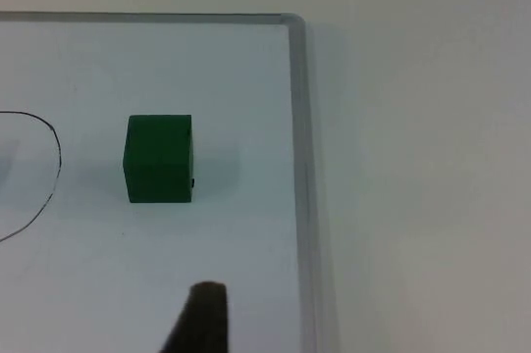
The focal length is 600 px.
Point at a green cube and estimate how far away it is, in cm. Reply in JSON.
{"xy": [157, 150], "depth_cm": 44.3}
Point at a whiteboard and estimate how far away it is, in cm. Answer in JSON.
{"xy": [87, 287], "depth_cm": 42.6}
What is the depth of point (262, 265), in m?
0.433
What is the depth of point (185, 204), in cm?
47.1
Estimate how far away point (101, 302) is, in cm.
41.8
